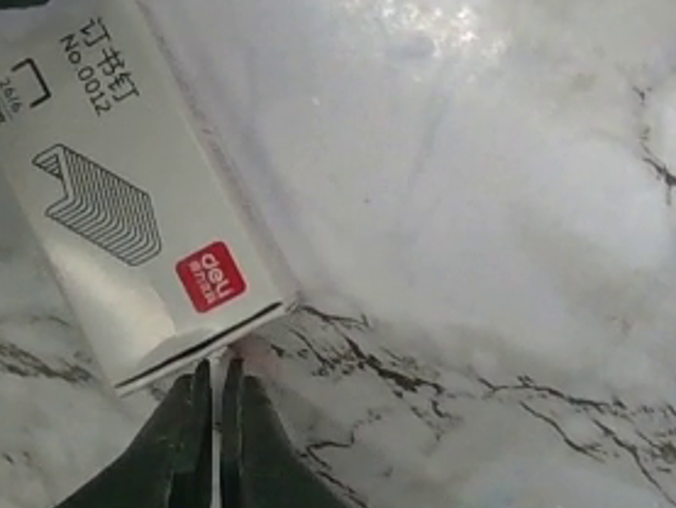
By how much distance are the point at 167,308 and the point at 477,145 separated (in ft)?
0.175

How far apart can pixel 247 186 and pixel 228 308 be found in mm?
24

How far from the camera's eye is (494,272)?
150 millimetres

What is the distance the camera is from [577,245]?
0.148 metres

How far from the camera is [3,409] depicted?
0.163 m

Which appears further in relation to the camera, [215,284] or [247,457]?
[215,284]

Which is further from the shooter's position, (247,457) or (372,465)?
(372,465)

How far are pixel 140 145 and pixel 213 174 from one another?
12mm

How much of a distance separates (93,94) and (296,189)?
0.035m

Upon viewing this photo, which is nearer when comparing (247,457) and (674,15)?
(247,457)

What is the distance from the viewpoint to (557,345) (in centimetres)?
15.0

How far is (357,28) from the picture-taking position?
15.1cm

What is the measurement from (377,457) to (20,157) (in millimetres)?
73

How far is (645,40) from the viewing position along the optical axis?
145 mm

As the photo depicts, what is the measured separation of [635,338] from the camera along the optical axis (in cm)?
14.8

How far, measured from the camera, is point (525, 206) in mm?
149

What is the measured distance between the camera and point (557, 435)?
15.0 cm

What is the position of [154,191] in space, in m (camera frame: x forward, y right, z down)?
(0.141, -0.027, -0.009)

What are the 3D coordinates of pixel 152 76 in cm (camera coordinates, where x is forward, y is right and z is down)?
(14.1, -2.8, -2.6)

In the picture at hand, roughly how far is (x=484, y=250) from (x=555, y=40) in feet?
0.108

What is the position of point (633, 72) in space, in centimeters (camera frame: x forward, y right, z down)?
(14.6, 4.3, -2.7)
